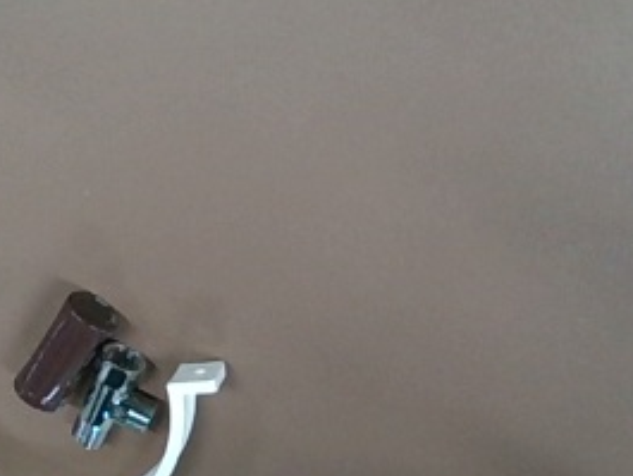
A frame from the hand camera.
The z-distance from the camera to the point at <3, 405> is 0.502 m.
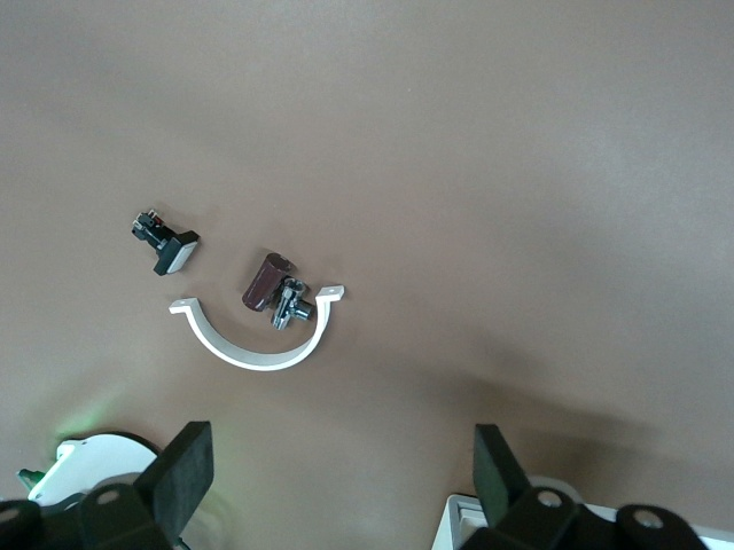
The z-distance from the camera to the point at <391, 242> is 0.460 m.
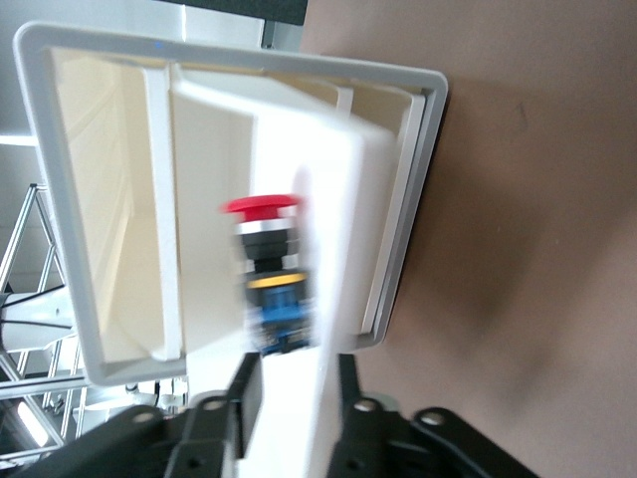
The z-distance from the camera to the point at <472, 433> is 0.103 m.
